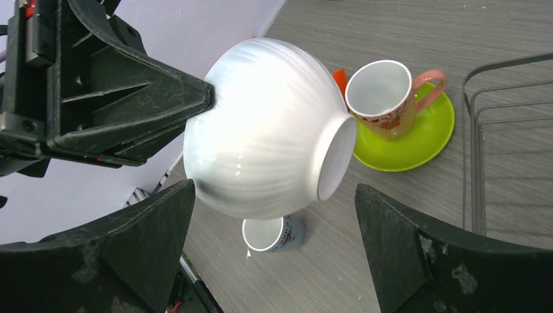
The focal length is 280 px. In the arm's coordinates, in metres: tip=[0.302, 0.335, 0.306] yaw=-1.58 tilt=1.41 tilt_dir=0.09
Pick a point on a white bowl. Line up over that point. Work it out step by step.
White bowl: pixel (269, 143)
Spot straight below the gripper: (272, 189)
Gap right in the picture ≈ 0.010 m
Gap up in the picture ≈ 0.015 m
Picture right, in the arm's axes = (cos(yaw), sin(yaw)) = (cos(-1.58), sin(-1.58)) = (-0.009, -1.000)
Picture up, in the arm's axes = (-sin(yaw), cos(yaw)) = (1.000, -0.009)
Move = gap right * picture right + gap up * picture up = 0.010 * (-0.009, -1.000) + 0.015 * (1.000, -0.009) = (0.015, -0.010) m
New position = tip + move = (0.302, 0.335) + (0.015, -0.010) = (0.317, 0.325) m
Length of the move = sqrt(0.015^2 + (-0.010)^2) = 0.018 m
Lined up before moving (within 0.02 m)? 0.018 < 0.02, so yes
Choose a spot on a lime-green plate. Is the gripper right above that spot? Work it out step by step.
Lime-green plate: pixel (390, 156)
Spot straight below the gripper: (272, 189)
Gap right in the picture ≈ 0.029 m
Gap up in the picture ≈ 0.141 m
Picture right, in the arm's axes = (cos(yaw), sin(yaw)) = (cos(-1.58), sin(-1.58)) = (-0.009, -1.000)
Picture up, in the arm's axes = (-sin(yaw), cos(yaw)) = (1.000, -0.009)
Move = gap right * picture right + gap up * picture up = 0.029 * (-0.009, -1.000) + 0.141 * (1.000, -0.009) = (0.141, -0.030) m
New position = tip + move = (0.302, 0.335) + (0.141, -0.030) = (0.443, 0.305) m
Length of the move = sqrt(0.141^2 + (-0.030)^2) = 0.144 m
Lined up (within 0.02 m)? 0.144 >= 0.02, so no
